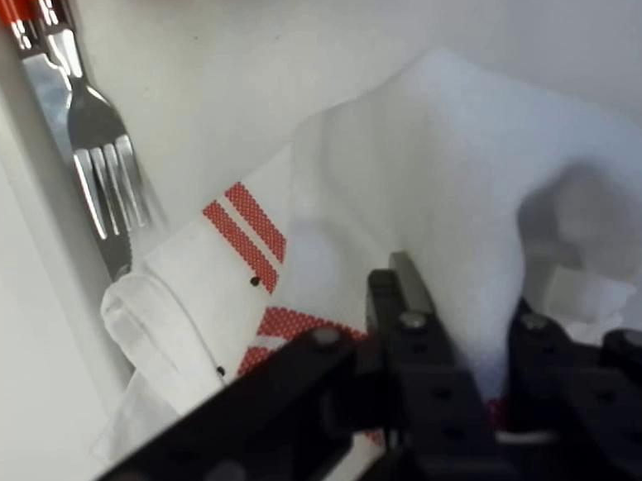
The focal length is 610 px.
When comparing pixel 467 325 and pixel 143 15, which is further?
pixel 143 15

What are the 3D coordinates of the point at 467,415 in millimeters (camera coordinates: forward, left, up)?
(94, -22, -27)

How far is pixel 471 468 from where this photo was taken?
0.081m

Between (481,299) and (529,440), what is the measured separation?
3.5 cm

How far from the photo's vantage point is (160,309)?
30.0 centimetres

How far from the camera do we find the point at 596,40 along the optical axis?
25.8cm

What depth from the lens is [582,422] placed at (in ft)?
0.308

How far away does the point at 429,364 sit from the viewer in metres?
0.111

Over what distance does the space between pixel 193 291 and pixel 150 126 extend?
0.081 metres

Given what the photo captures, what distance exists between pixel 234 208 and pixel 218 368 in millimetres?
80

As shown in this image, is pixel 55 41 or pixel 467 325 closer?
pixel 467 325

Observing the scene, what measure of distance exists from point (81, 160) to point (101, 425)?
0.468 feet

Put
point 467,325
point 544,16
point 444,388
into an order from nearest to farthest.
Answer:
point 444,388
point 467,325
point 544,16

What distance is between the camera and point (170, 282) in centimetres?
29.8

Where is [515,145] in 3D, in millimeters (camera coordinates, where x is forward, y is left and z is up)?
(153, -49, 24)

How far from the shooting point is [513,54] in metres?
0.262

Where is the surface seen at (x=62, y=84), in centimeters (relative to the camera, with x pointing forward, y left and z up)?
(27.5, 11.8, 7.1)

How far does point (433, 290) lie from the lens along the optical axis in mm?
143

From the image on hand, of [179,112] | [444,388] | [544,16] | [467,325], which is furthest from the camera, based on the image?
[179,112]

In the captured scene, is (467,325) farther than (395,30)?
No

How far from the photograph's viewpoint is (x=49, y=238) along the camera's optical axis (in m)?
0.279

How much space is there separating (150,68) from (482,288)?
0.203 m

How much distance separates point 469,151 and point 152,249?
189 mm
